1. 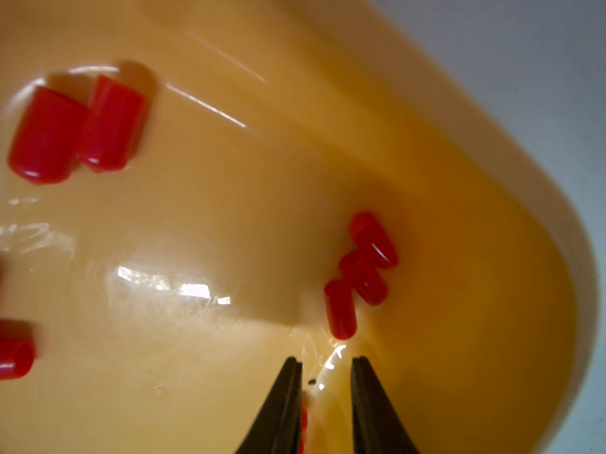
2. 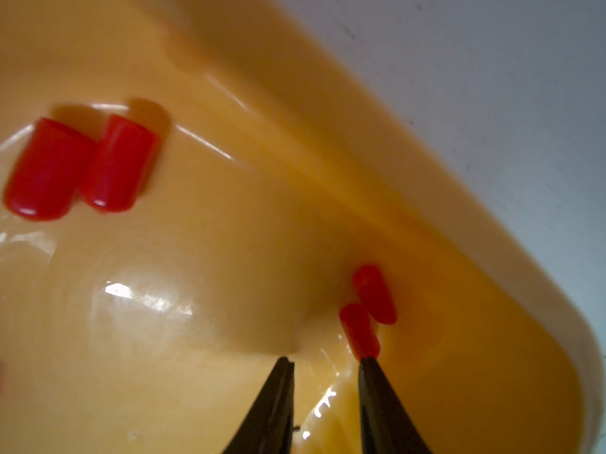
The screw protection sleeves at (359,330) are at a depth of 3.9 inches.
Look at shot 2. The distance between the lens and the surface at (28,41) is 2.6 inches.
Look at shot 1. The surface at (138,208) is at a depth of 3.5 inches.
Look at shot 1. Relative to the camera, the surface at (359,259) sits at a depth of 4.0 inches.
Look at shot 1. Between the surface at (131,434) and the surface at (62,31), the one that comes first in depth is the surface at (62,31).
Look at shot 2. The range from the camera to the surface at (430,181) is 3.8 inches.
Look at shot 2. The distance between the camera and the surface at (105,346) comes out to 3.5 inches.
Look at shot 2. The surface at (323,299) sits 3.8 inches from the camera.
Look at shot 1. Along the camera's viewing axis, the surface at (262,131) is 3.4 inches out.
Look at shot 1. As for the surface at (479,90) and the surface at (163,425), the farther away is the surface at (163,425).
